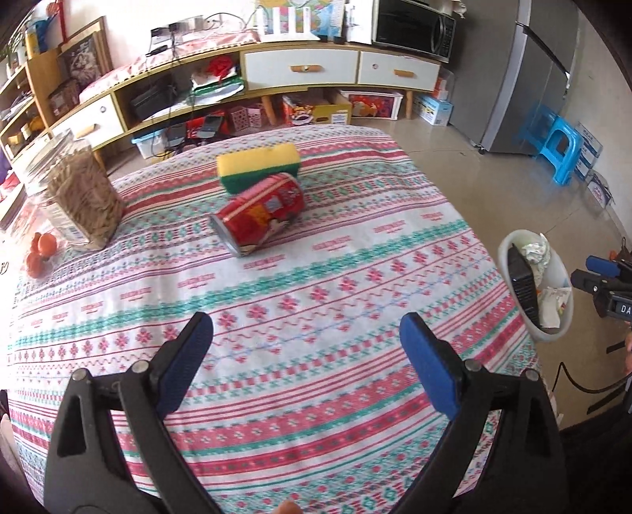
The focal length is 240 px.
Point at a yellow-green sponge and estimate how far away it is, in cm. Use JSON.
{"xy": [259, 166], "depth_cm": 23.3}
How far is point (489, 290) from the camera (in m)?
0.217
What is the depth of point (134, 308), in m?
0.191
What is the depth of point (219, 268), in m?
0.227
